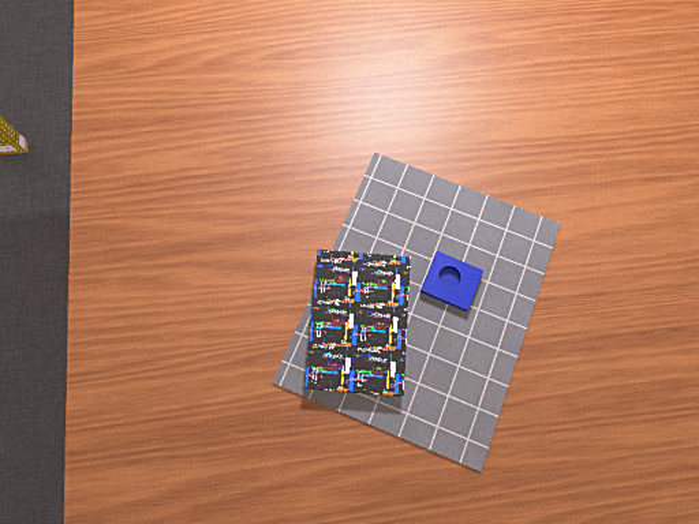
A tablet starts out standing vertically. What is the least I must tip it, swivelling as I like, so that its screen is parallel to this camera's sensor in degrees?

About 73 degrees.

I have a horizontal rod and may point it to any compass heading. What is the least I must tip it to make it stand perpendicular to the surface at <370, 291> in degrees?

About 90 degrees.

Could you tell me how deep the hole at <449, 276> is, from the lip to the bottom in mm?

About 10 mm.

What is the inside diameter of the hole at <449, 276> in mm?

About 28 mm.

